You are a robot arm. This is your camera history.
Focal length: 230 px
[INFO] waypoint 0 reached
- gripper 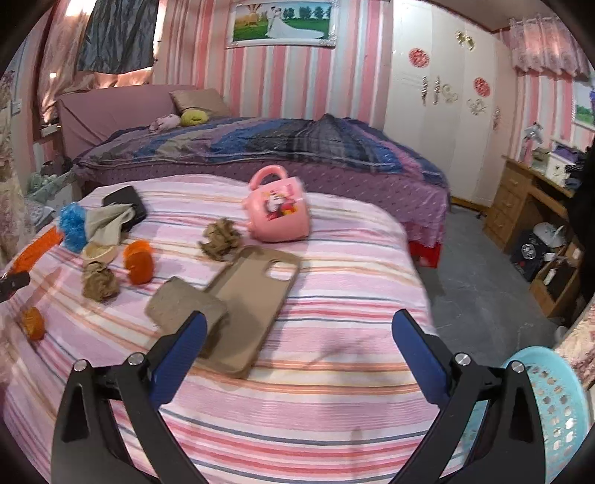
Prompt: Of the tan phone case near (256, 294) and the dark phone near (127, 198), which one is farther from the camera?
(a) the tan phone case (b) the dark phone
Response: (b)

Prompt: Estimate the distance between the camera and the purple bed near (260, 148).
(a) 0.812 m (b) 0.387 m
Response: (a)

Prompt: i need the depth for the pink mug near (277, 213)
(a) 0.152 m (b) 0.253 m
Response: (b)

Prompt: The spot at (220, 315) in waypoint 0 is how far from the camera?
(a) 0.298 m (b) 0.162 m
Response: (b)

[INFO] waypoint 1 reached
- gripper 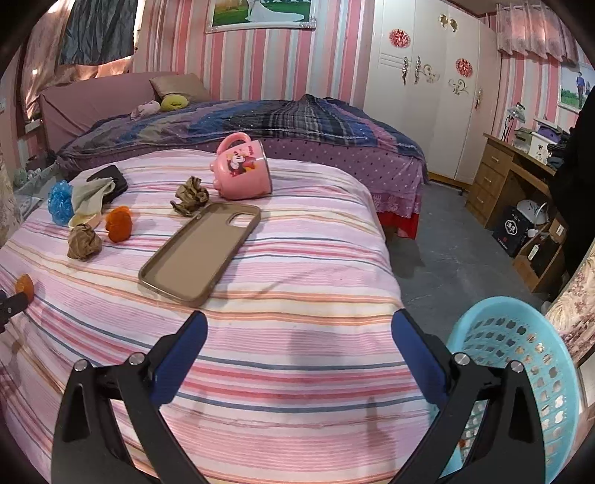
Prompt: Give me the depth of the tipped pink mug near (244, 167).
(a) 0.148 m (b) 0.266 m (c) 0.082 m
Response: (b)

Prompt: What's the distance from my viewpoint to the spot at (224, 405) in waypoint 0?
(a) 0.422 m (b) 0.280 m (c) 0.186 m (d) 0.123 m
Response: (d)

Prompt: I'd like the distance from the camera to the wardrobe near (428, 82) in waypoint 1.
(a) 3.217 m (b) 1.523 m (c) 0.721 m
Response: (b)

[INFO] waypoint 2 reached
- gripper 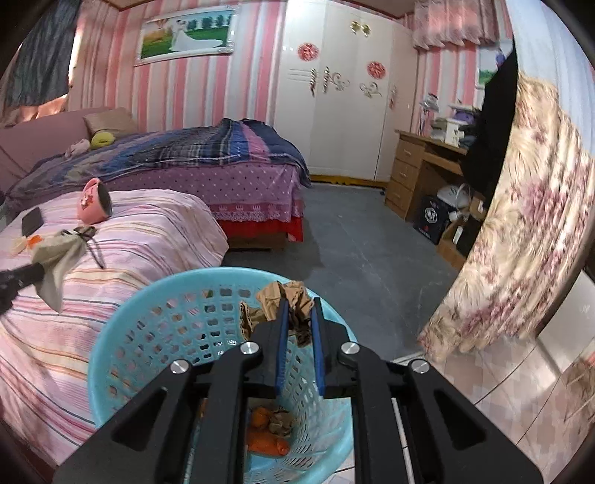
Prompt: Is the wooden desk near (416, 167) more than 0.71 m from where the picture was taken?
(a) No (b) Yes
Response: (b)

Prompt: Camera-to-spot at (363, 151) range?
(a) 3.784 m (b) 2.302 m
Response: (b)

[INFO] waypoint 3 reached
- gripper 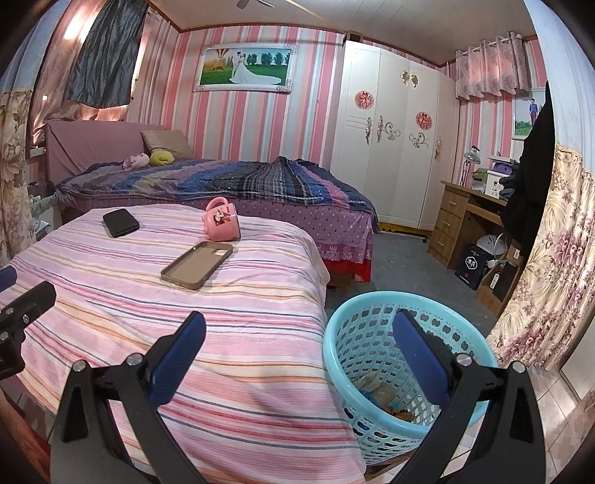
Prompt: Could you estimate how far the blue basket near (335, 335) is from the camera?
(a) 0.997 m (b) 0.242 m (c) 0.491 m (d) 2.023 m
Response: (b)

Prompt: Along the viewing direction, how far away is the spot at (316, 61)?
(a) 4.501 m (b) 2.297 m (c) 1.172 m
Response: (b)

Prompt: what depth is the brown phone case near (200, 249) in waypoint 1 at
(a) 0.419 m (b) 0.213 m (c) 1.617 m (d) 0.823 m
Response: (b)

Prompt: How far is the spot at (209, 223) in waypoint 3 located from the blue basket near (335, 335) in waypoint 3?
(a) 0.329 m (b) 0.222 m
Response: (a)

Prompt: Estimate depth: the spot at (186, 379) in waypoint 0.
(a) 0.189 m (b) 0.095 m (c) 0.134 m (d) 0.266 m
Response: (c)

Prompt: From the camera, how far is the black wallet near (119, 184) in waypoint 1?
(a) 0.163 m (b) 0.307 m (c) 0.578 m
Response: (b)

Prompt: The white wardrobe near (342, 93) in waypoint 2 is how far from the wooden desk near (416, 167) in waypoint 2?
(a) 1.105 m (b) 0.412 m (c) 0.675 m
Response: (a)

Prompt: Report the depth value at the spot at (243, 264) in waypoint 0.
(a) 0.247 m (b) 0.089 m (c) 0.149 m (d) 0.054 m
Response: (a)

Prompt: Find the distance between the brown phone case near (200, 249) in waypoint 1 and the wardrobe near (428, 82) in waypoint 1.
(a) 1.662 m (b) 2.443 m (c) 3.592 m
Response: (b)

